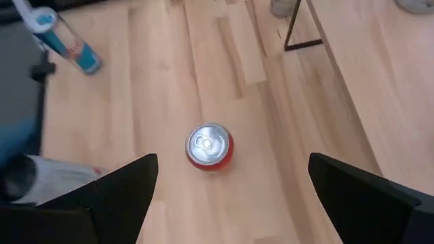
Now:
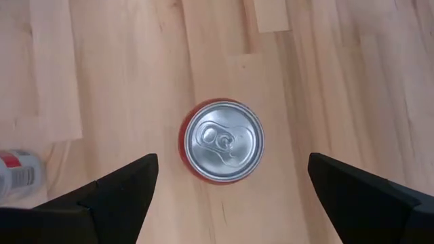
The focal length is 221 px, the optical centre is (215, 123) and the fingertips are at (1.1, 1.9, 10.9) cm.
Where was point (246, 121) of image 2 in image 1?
[220, 133]
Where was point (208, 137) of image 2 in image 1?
[199, 143]
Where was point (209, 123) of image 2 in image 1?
[199, 135]
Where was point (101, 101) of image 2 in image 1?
[146, 134]
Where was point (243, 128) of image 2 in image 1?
[218, 136]
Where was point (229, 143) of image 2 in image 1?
[210, 144]
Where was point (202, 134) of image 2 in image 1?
[196, 141]
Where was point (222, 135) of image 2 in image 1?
[206, 141]
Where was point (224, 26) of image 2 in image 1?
[223, 83]
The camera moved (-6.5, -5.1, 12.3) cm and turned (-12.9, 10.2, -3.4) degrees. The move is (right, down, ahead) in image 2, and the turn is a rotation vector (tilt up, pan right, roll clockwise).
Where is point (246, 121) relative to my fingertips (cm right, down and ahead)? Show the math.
In image 1: (220, 133)
Lens distortion: small
With the camera's turn undone = (220, 133) rotated by (12.9, -10.2, 3.4) degrees = (181, 82)
Disparity in x = 181 - 246 = -65 px
Pixels from centre = 181 - 215 = -34 px
Depth = (focal length * move right - pixels from centre * move ahead) / disparity = (221 * (-6.5) - (-34) * 12.3) / (-65) = (-1436.5 - (-418.2)) / (-65) = -1018.3 / (-65) = 15.7 cm
Right of the camera = (x - centre x) * depth / focal length = (246 - 215) * 15.7 / 221 = 2.2 cm
Down from the camera = (y - centre y) * depth / focal length = (121 - 123) * 15.7 / 221 = -0.1 cm
From the fingertips = (right, down, depth) - fingertips = (2.2, -0.1, 15.7) - (1.1, 1.9, 10.9) = (1.1, -2.0, 4.8) cm
Would the fingertips close on that exact spot? no
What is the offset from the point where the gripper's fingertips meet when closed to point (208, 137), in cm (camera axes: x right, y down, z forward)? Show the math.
In image 1: (199, 143)
Lens distortion: small
With the camera's turn undone = (199, 143) rotated by (12.9, -10.2, 3.4) degrees = (158, 91)
Disparity in x = 158 - 208 = -50 px
Pixels from centre = 158 - 215 = -57 px
Depth = (focal length * move right - pixels from centre * move ahead) / disparity = (221 * (-6.5) - (-57) * 12.3) / (-50) = (-1436.5 - (-701.1)) / (-50) = -735.4 / (-50) = 14.7 cm
Right of the camera = (x - centre x) * depth / focal length = (208 - 215) * 14.7 / 221 = -0.5 cm
Down from the camera = (y - centre y) * depth / focal length = (137 - 123) * 14.7 / 221 = 0.9 cm
From the fingertips = (right, down, depth) - fingertips = (-0.5, 0.9, 14.7) - (1.1, 1.9, 10.9) = (-1.6, -1.0, 3.8) cm
Would the fingertips close on that exact spot? no
